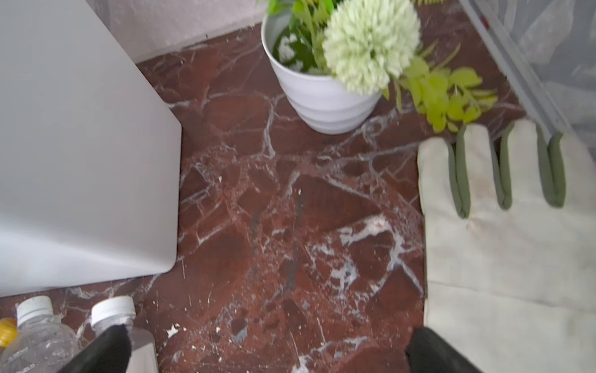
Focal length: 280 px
Where along the depth axis is the point at (501, 72), counting from the camera? Round it.
Answer:
about 14 inches
If I'm looking through this camera, how far away is the white glove at (518, 249)? Round it.
Answer:
about 11 inches
What's the range from the camera to the point at (187, 265)? Round it.
Answer:
about 12 inches
I'd like the distance from the camera to the point at (543, 63). Round it.
Answer:
about 15 inches
Would the point at (34, 114) be more than 4.3 inches from the camera in this shot? (yes/no)
Answer:
yes
